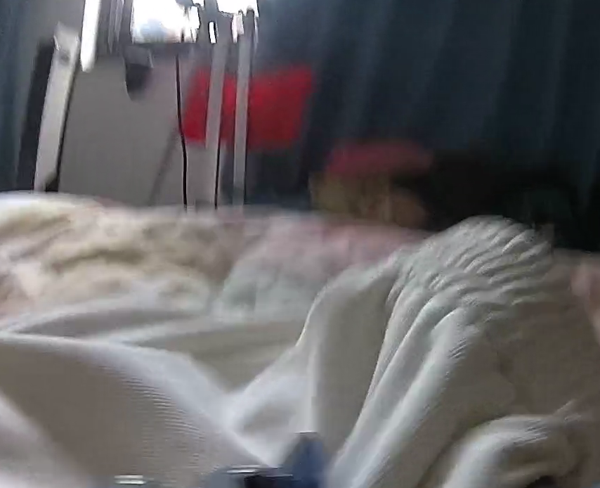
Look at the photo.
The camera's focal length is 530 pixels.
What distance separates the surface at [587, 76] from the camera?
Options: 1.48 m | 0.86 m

1.48 m

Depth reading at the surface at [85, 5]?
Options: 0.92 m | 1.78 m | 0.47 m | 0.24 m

1.78 m

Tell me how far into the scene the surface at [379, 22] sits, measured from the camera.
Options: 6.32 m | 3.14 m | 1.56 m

1.56 m

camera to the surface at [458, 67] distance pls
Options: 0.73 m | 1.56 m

1.56 m

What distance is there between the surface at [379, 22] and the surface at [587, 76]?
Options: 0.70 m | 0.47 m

0.70 m

